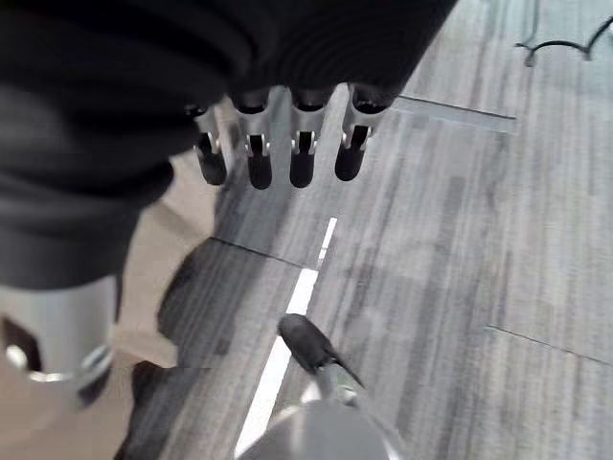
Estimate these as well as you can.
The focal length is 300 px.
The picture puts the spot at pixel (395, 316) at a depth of 52.3 cm.
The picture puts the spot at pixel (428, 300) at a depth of 52.7 cm.
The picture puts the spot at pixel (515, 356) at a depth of 48.2 cm.
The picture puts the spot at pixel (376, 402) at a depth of 47.9 cm.
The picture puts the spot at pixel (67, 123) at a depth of 4.9 cm.
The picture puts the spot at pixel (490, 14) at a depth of 77.0 cm.
